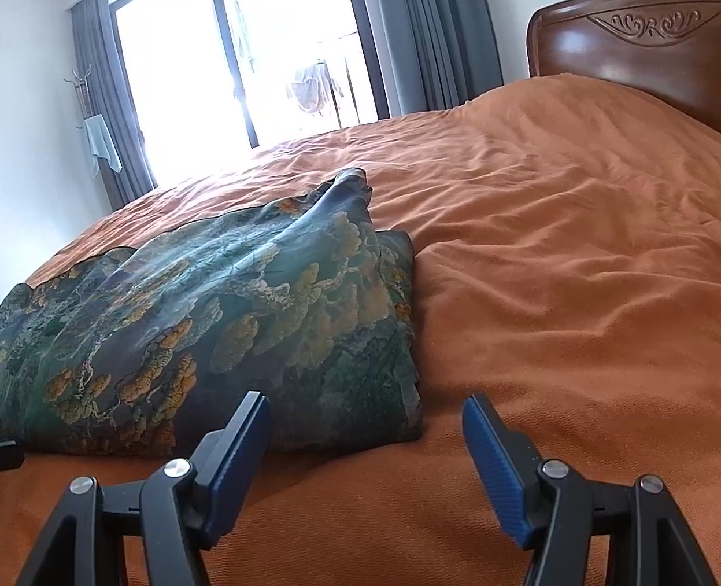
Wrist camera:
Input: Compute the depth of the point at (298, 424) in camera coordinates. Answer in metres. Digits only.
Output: 0.150
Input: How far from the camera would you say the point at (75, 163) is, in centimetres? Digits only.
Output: 172.6
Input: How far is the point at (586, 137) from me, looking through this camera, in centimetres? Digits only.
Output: 53.7
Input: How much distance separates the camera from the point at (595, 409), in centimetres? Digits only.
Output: 12.8
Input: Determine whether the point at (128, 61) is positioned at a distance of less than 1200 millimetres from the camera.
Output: No.
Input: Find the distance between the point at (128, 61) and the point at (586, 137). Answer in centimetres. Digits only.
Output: 315.5
